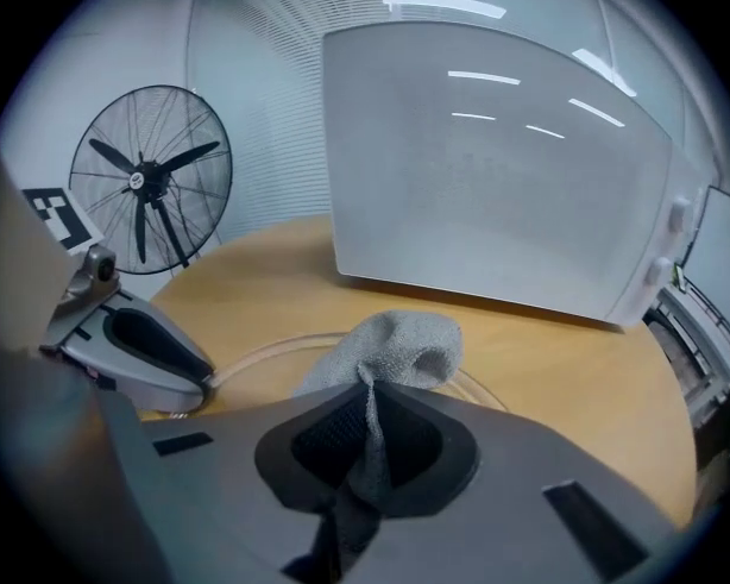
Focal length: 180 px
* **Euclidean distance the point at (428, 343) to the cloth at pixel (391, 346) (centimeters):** 2.2
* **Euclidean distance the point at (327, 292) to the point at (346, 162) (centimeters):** 14.4
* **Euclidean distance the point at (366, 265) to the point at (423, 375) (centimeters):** 12.4
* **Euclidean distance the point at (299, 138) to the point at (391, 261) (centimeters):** 79.1
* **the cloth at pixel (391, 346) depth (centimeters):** 10.6
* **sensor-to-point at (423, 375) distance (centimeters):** 10.9
